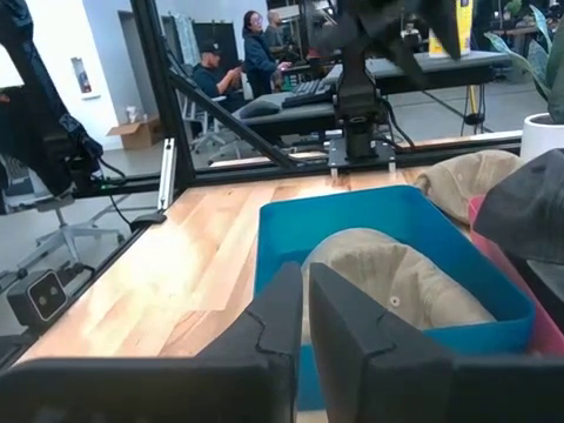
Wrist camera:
**Question:** Could you work out the distance between the spot at pixel [186, 342] and the spot at pixel [422, 280] in centimetres? Roughly is fine.
**Answer:** 23 centimetres

**Question:** Could you work out the distance between the spot at pixel [472, 286] and the spot at pixel [368, 349] in centimetres? Roughly is fine.
**Answer:** 28 centimetres

**Question:** Could you work out the distance between the spot at pixel [408, 270] and the spot at pixel [166, 203] in centimetres? Roughly is fine.
**Answer:** 52 centimetres

**Question:** Along the viewing direction, how far away is the spot at pixel [422, 280] in centimetres? Roughly is fine.
**Answer:** 29 centimetres

**Question:** Which object has the greater depth, the spot at pixel [472, 286] or the spot at pixel [186, 342]?
**Answer:** the spot at pixel [186, 342]

**Question:** Which lies at the greater depth: the spot at pixel [422, 324] or the spot at pixel [368, 349]?
**Answer:** the spot at pixel [422, 324]

